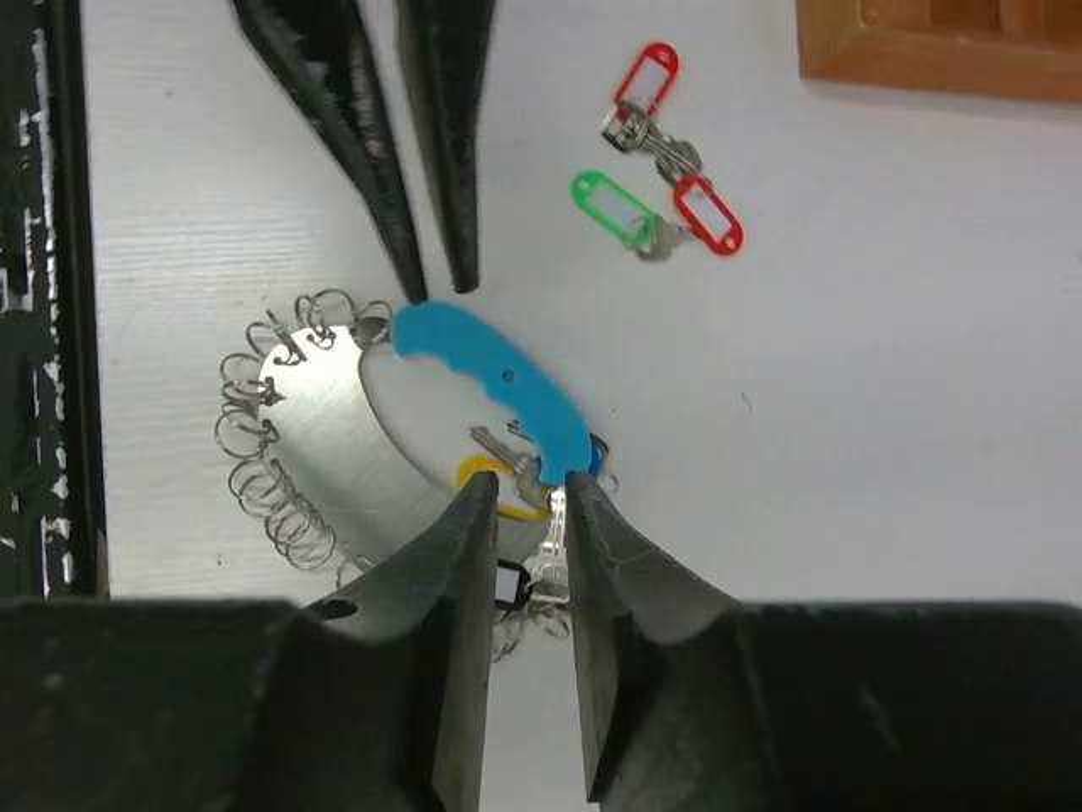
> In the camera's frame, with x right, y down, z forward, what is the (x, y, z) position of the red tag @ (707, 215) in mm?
(88, -101, 347)
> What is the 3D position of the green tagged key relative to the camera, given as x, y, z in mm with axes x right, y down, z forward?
(30, -108, 335)
